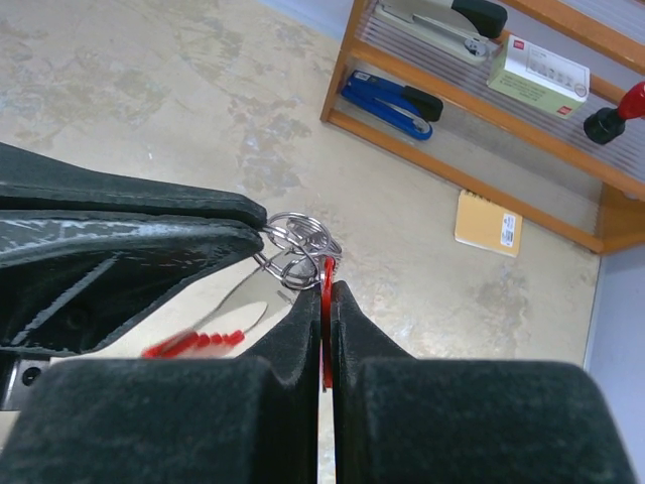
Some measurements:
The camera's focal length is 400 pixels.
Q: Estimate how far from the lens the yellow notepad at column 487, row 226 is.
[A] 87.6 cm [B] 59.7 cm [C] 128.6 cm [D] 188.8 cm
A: B
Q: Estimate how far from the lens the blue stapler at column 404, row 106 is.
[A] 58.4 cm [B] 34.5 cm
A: A
